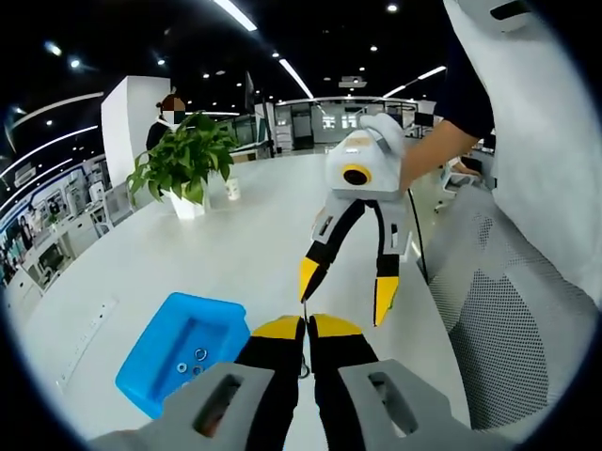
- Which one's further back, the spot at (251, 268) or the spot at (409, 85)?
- the spot at (409, 85)
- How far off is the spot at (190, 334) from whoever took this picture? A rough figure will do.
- 21 centimetres
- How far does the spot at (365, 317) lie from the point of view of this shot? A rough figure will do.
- 23 centimetres
